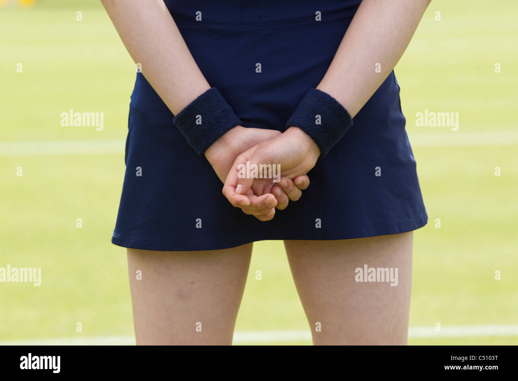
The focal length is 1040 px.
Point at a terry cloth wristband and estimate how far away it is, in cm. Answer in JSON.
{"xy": [205, 120], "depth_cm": 141.0}
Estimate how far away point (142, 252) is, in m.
1.496
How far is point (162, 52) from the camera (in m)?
1.422
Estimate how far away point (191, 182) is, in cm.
147.0
